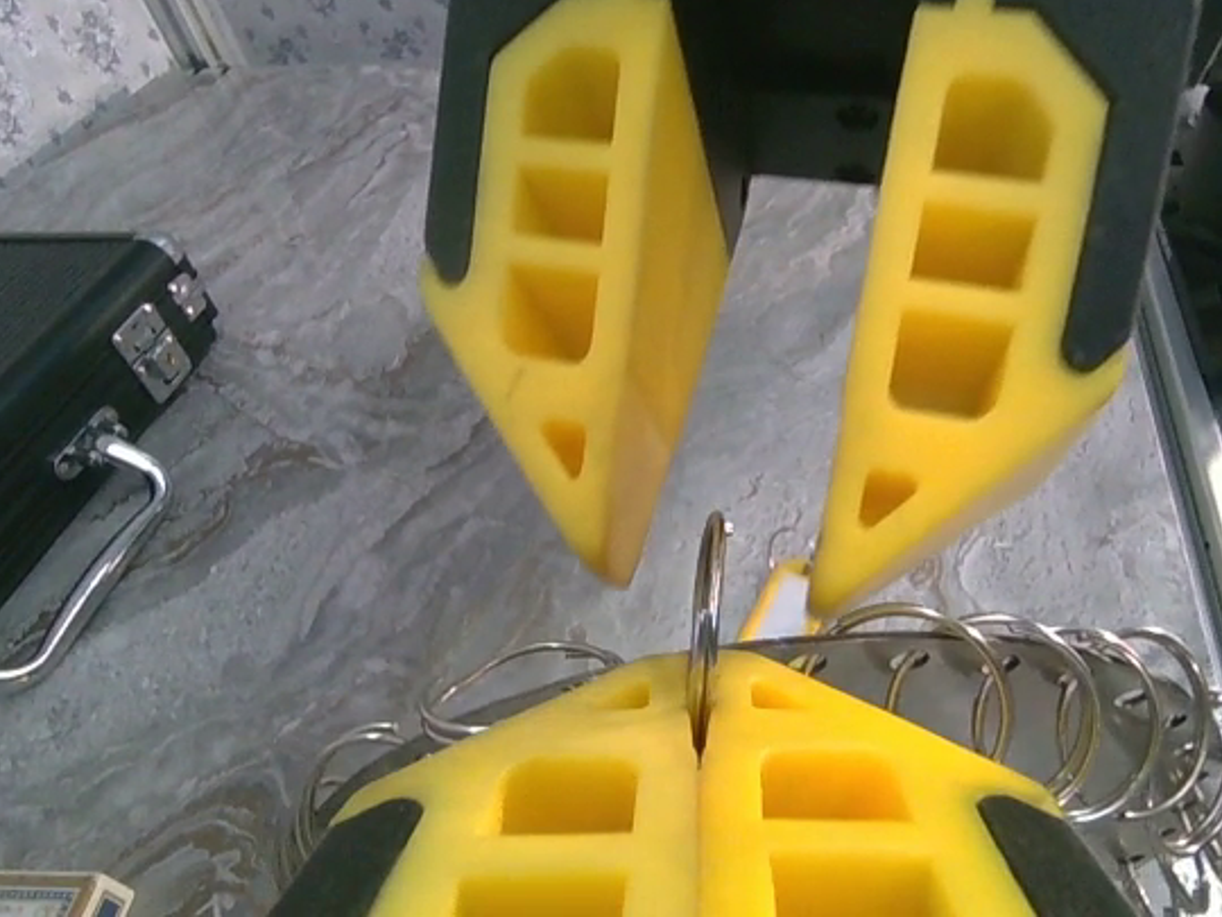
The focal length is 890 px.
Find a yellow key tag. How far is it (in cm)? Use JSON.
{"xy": [777, 616], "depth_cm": 29.2}
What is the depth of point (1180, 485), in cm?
31.5
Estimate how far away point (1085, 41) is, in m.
0.09
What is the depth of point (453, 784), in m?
0.07
